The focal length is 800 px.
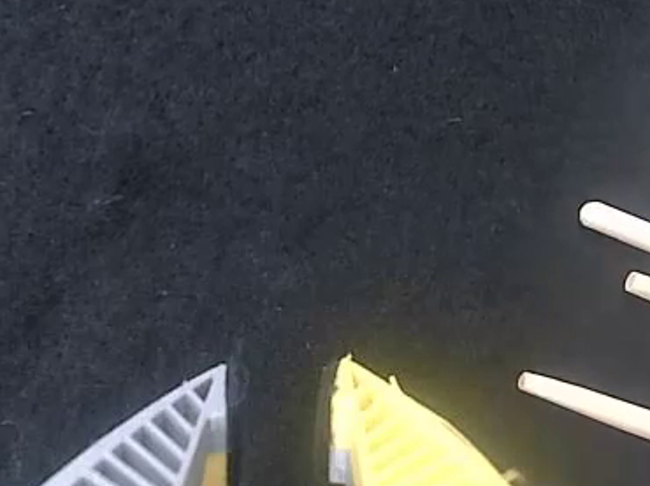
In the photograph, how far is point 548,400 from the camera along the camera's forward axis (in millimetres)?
159

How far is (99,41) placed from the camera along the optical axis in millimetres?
169

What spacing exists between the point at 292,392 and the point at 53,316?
4.8 centimetres

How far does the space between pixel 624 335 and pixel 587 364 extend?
10mm

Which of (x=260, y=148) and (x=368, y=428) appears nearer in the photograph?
(x=368, y=428)

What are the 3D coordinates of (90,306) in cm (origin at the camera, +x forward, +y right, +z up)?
(15.3, -4.5, -1.2)

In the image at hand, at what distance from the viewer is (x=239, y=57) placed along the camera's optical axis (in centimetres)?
17.2

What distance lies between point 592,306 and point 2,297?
0.12 meters

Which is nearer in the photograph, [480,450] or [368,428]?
[368,428]

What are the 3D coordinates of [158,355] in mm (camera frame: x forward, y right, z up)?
(152, -32, -22)

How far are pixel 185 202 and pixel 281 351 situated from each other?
0.04 meters

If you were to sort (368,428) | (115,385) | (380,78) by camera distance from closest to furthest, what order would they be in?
(368,428)
(115,385)
(380,78)

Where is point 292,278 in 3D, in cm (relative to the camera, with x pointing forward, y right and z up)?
(16.0, -0.7, -0.7)

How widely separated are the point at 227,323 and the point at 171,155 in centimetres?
3.7

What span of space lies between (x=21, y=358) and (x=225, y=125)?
0.201 feet

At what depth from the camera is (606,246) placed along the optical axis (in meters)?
0.17

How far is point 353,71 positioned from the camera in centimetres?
17.4

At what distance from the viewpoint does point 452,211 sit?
16.8 centimetres

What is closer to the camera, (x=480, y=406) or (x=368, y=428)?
(x=368, y=428)

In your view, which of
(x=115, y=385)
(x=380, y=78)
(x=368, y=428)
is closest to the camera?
(x=368, y=428)

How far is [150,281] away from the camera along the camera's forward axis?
0.511 feet

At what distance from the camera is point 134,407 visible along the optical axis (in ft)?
0.48

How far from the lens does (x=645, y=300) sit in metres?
0.17
